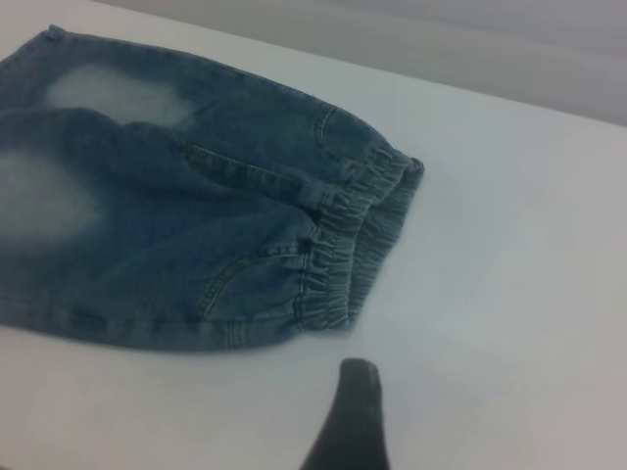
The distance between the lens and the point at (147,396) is 448 millimeters.
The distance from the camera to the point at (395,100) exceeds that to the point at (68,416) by 275 millimeters.
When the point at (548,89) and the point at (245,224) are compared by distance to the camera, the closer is the point at (245,224).
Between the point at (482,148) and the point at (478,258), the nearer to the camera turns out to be the point at (478,258).
